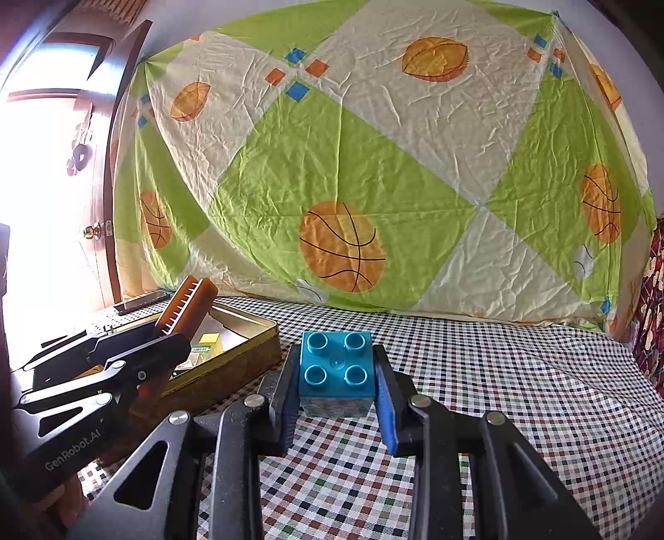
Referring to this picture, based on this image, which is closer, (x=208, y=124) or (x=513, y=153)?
(x=513, y=153)

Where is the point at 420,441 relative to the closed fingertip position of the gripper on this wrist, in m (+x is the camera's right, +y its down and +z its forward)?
(0.025, 0.011, -0.065)

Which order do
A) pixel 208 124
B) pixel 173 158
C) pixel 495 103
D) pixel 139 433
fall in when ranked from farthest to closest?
pixel 173 158
pixel 208 124
pixel 495 103
pixel 139 433

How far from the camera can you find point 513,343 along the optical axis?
33.2 centimetres

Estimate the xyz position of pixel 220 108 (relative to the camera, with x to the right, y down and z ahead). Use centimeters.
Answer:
(-25.3, -39.2, 42.1)

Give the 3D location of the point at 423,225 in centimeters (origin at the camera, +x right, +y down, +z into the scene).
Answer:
(14.5, -9.9, 39.4)

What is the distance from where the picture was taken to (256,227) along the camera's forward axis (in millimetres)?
474

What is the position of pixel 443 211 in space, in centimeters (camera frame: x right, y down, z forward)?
(17.7, -12.1, 37.9)

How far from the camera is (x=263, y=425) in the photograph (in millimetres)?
70

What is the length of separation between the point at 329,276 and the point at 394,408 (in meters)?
0.389

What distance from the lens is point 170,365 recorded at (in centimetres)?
11.5

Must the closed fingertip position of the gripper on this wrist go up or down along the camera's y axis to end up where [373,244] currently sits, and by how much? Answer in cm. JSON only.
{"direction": "up", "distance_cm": 10.7}

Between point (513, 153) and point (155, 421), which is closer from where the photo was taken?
point (155, 421)

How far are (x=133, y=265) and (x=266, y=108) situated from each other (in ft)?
2.040

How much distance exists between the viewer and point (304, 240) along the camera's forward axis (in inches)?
17.83

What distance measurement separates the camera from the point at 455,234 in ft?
1.256

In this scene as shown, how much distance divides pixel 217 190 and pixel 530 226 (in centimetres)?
61.1

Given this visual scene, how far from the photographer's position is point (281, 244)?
46.6cm

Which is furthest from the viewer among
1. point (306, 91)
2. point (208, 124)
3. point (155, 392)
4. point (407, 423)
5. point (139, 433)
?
point (208, 124)

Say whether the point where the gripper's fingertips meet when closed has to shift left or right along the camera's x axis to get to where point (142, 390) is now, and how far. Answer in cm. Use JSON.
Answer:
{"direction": "left", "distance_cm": 11.2}

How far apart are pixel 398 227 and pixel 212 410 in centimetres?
37.4

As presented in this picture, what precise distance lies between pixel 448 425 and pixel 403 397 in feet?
0.067

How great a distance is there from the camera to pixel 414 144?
0.362 metres

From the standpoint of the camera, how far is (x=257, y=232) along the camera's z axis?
477 mm

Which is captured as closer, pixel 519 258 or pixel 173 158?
pixel 519 258

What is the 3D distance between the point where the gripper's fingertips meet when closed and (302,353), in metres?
0.029

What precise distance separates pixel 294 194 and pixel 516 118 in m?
0.443
